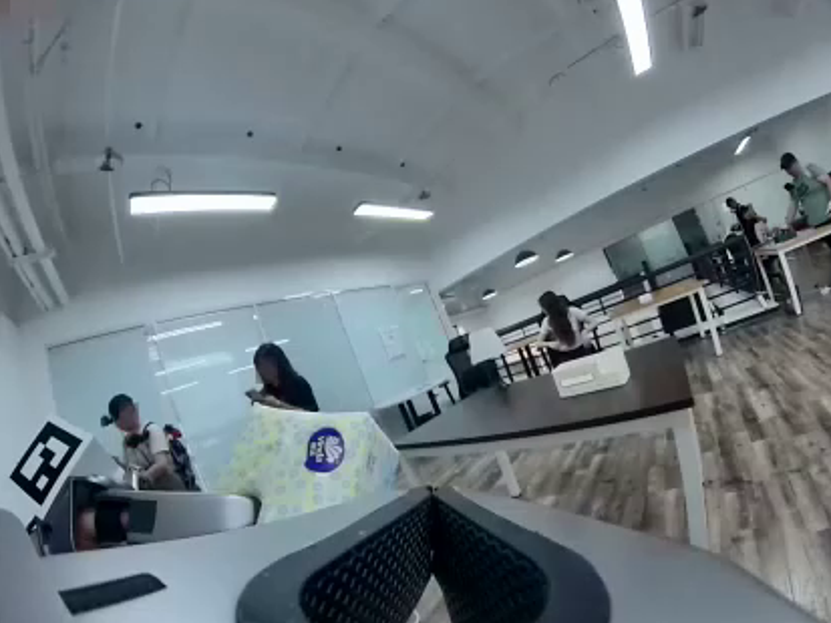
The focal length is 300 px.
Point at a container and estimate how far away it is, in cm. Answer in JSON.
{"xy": [592, 372], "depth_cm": 94.4}
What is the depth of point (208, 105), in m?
1.838
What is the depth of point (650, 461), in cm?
149.7
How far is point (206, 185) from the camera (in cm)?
257.0
